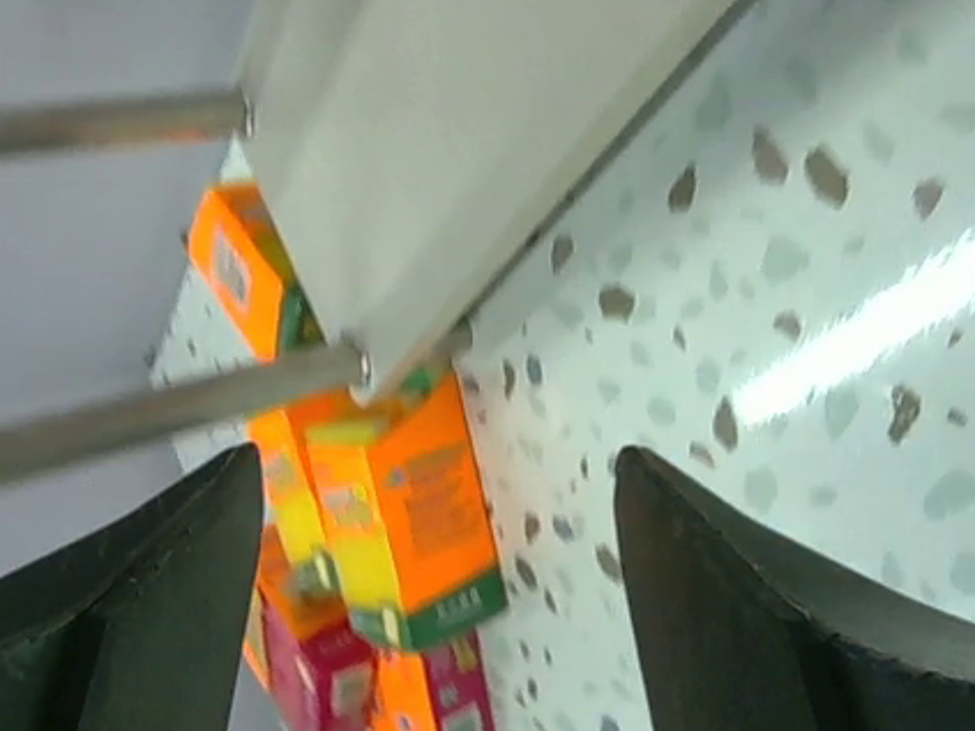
If a sideways scanning beam hits the packs at pixel (422, 513) after the leg at pixel (12, 443), is it travelling toward the right or left?
1. right
2. left
=> 1. right
Horizontally in the camera view, the space between the leg at pixel (12, 443) and the packs at pixel (422, 513) lies on which side of the leg at pixel (12, 443), right or left?
1. left
2. right
=> 2. right
